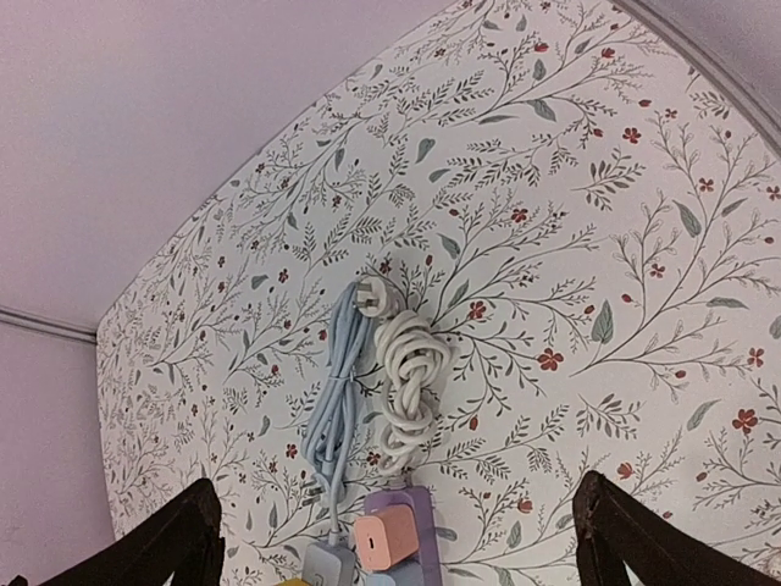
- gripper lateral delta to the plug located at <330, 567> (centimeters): 5.8 left
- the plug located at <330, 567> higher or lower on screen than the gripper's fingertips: lower
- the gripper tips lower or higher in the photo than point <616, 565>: higher
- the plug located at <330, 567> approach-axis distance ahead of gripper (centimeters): 12.4
